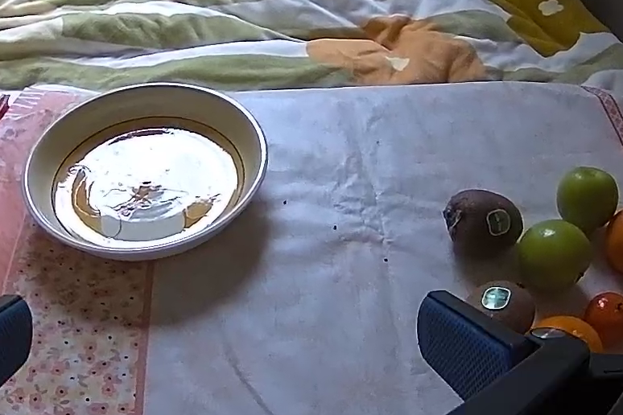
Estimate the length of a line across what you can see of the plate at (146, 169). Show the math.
True size ≈ 19.7 cm
Edge pixels: (25, 171), (264, 171)
Apparent size = 264 − 25 = 239 px
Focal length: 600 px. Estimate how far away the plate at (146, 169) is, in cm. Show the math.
Depth = focal length × true size ÷ apparent size = 600 × 19.7 ÷ 239 = 49.5 cm
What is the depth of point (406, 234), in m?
0.45
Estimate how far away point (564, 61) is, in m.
0.88
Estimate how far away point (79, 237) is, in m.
0.45
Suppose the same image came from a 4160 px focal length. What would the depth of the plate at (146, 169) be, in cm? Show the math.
Depth = focal length × true size ÷ apparent size = 4160 × 19.7 ÷ 239 = 342.9 cm
